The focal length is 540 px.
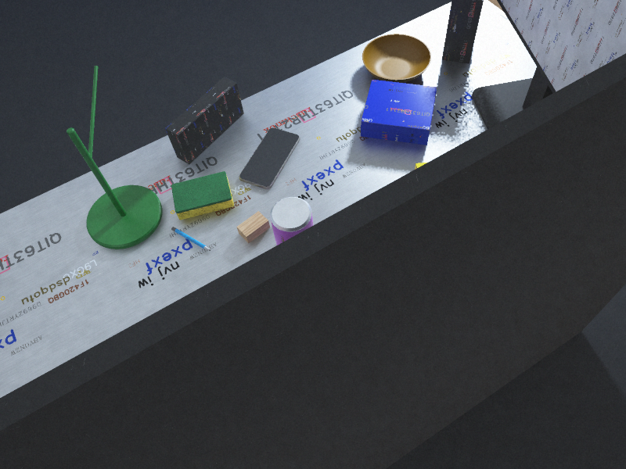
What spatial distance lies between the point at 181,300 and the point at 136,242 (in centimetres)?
74.0

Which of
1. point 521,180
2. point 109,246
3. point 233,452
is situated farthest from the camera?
point 109,246

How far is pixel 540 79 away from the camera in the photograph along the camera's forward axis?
1083 mm

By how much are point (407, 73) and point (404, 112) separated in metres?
0.175

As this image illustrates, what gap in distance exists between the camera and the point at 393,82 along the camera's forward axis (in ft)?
3.918

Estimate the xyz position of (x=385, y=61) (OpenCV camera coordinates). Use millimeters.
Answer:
(173, -415, 1295)

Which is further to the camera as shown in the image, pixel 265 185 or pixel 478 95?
pixel 478 95

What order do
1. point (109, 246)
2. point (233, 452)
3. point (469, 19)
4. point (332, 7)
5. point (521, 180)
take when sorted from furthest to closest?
point (332, 7)
point (469, 19)
point (109, 246)
point (233, 452)
point (521, 180)

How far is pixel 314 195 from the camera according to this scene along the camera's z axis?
43.33 inches

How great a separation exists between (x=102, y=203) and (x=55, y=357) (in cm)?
32.2

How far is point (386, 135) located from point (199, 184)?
1.336 ft

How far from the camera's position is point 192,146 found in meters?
1.145

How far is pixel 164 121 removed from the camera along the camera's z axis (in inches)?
94.57

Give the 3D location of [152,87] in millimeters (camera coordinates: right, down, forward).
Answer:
(-747, -689, 2527)

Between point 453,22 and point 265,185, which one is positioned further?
point 453,22

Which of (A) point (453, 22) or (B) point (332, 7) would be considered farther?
(B) point (332, 7)

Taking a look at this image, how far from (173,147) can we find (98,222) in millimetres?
218

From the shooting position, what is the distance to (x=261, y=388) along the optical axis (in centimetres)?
51.5

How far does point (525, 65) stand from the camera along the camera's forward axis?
1.264 metres

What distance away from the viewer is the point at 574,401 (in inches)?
65.09

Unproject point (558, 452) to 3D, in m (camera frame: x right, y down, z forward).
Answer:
(0.716, 0.636, 1.580)

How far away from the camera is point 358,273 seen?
44.2cm

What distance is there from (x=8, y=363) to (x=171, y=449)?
1.965 ft
